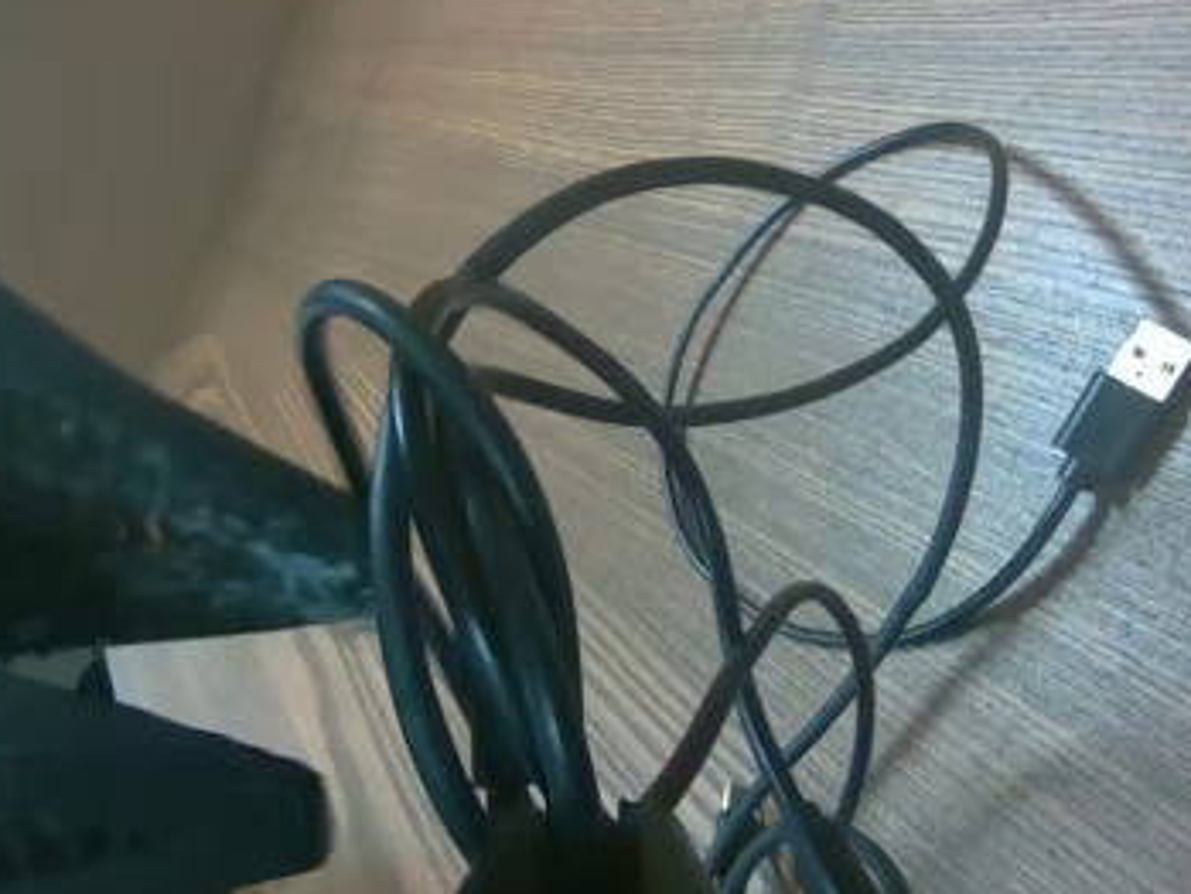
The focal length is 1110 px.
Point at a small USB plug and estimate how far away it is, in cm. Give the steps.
Pixel: (1134, 394)
Endpoints: (1077, 482), (1172, 336)
Size in pixels = sqrt((1172 - 1077)^2 + (482 - 336)^2) = 174 px
Physical size: about 3.3 cm
Distance from the camera = focal length * physical size / size in pixels = 1110 * 3.3 / 174 = 21.1 cm
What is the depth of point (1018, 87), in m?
0.27
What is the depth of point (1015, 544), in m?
0.23
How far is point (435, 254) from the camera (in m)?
0.52
